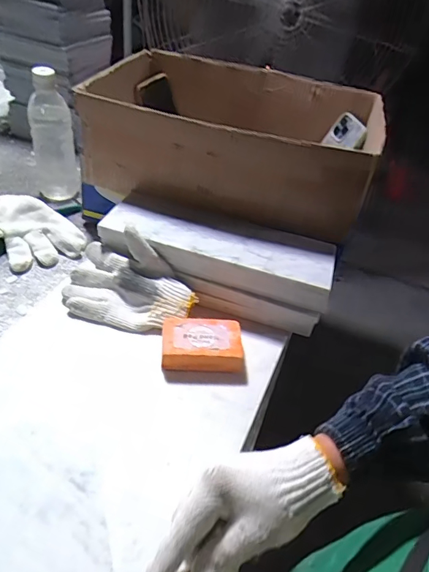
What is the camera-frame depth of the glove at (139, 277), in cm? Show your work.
Opposite edges: (86, 247), (161, 329)
True size across the view ≈ 13.9 cm
Size in the image = √((161 − 86)² + (329 − 247)²) = 111 px
Focal length ≈ 450 px
Depth = focal length × true size ÷ size in the image = 450 × 13.9 ÷ 111 = 56.4 cm
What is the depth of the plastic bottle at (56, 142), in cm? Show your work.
Opposite edges: (41, 66), (62, 201)
True size across the view ≈ 21.7 cm
Size in the image = √((62 − 41)² + (201 − 66)²) = 137 px
Depth = focal length × true size ÷ size in the image = 450 × 21.7 ÷ 137 = 71.3 cm
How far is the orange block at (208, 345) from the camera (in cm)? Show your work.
Opposite edges: (162, 343), (242, 346)
True size across the view ≈ 9.6 cm
Size in the image = √((242 − 162)² + (346 − 343)²) = 80 px
Depth = focal length × true size ÷ size in the image = 450 × 9.6 ÷ 80 = 54.0 cm
